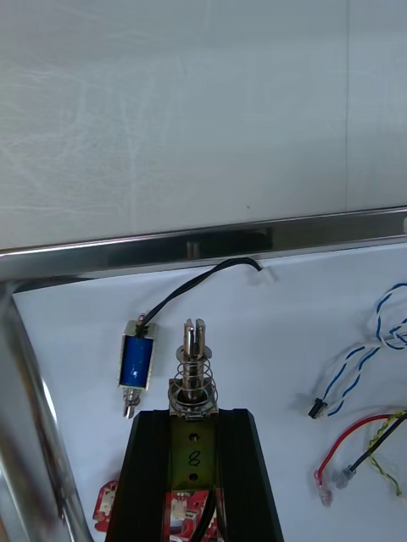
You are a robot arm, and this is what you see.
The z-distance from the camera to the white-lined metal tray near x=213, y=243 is 4.9 in.
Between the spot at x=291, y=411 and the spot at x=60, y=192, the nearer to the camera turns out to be the spot at x=60, y=192.
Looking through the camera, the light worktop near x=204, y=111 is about 5.5 in away.
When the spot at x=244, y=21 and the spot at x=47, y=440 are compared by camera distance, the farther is the spot at x=47, y=440.
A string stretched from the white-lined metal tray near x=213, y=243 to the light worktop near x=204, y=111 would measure 2.3 in.
